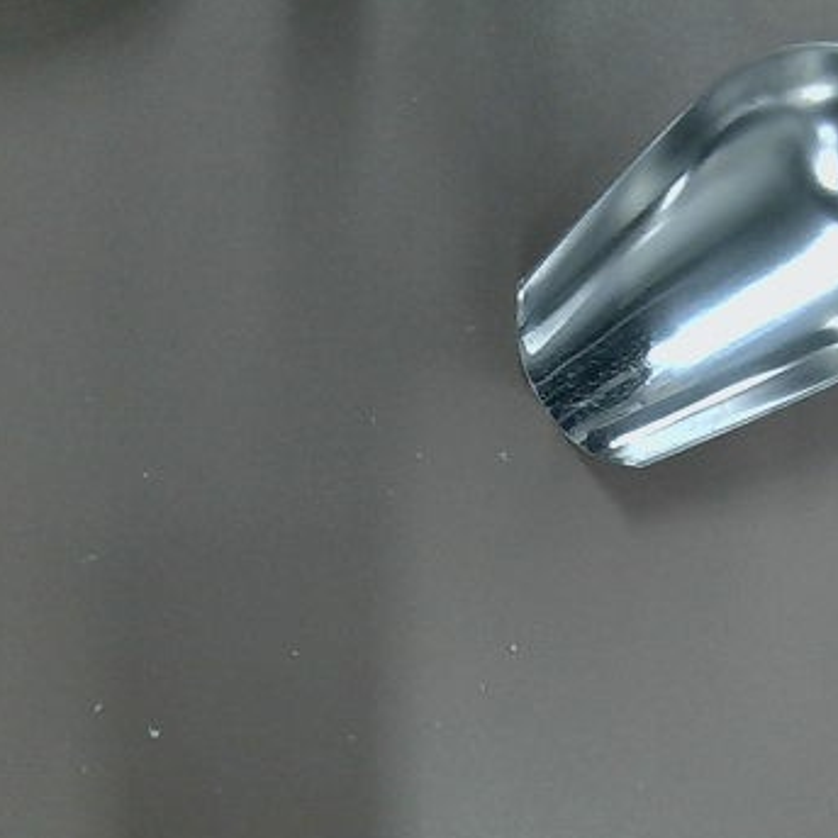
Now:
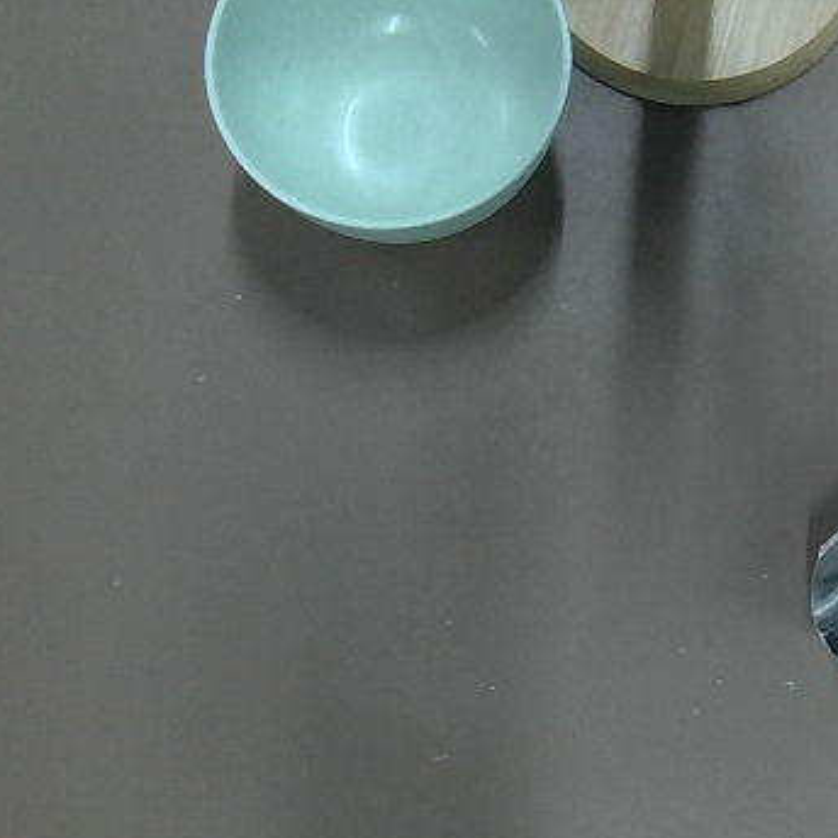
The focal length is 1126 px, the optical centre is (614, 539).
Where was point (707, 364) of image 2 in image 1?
[393, 66]
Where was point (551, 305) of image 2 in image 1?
out of view
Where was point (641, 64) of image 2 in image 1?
out of view
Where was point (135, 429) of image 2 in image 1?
out of view
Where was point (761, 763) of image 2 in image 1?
[471, 545]
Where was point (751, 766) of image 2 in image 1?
[460, 548]
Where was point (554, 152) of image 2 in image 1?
out of view
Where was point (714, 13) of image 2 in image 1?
out of view
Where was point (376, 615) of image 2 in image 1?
[0, 389]
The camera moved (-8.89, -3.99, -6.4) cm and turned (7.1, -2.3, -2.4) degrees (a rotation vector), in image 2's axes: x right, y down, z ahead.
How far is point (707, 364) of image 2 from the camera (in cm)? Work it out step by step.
Match in image 1: (393, 66)
Lens distortion: small
With the camera's turn undone = (393, 66) rotated by (-7.1, 2.3, 2.4) degrees = (464, 218)
Parallax in x = 464 − 707 = -243 px
Pixels from centre = 464 − 614 = -150 px
Depth = (focal length × move right − pixels from centre × move ahead) / parallax = (1126 × (-8.89) − (-150) × (-6.4)) / (-243) = (-10010.14 − 960) / (-243) = -10970.14 / (-243) = 45.1 cm
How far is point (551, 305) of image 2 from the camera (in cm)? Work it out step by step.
Match in image 1: out of view, so can't triangulate
Depth ≈ 45.4 cm
